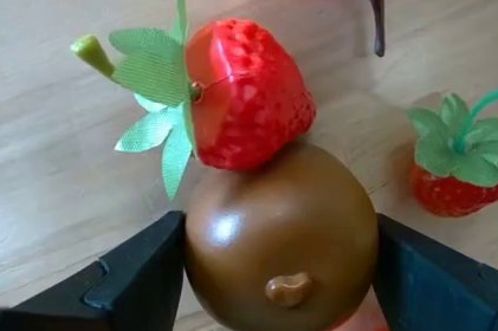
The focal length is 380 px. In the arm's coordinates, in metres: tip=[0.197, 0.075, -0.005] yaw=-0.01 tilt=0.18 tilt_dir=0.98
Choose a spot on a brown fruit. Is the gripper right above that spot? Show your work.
Brown fruit: pixel (282, 241)
Where the gripper would land: (273, 234)
Error right in the picture ≈ -0.003 m
Error up in the picture ≈ 0.010 m
Picture right, in the arm's axes = (cos(yaw), sin(yaw)) = (cos(-0.01), sin(-0.01)) = (1.000, -0.010)
Picture up, in the arm's axes = (-sin(yaw), cos(yaw)) = (0.010, 1.000)
Move = error right * picture right + error up * picture up = -0.003 * (1.000, -0.010) + 0.010 * (0.010, 1.000) = (-0.003, 0.010) m
Goal = tip + move = (0.197, 0.075) + (-0.003, 0.010) = (0.194, 0.085) m
Length of the move = sqrt((-0.003)^2 + 0.010^2) = 0.010 m
Lined up (within 0.02 m)? 0.010 < 0.02, so yes
